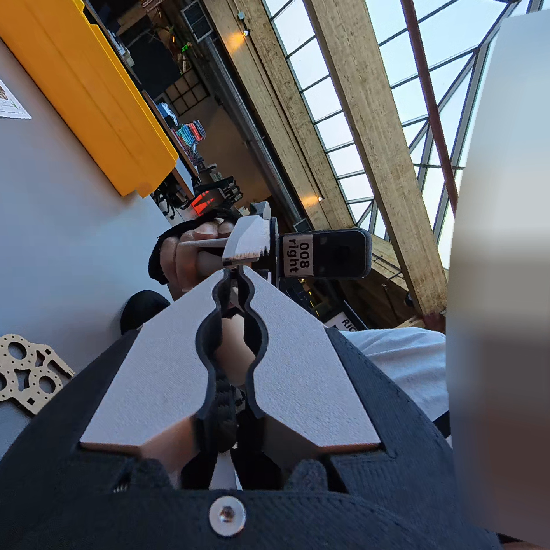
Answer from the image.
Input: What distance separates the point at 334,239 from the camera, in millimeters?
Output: approx. 291mm
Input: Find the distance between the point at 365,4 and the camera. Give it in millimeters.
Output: approx. 4039mm
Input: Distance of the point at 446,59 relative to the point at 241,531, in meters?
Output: approx. 7.080m
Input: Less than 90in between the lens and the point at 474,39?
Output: no
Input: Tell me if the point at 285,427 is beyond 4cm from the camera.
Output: yes
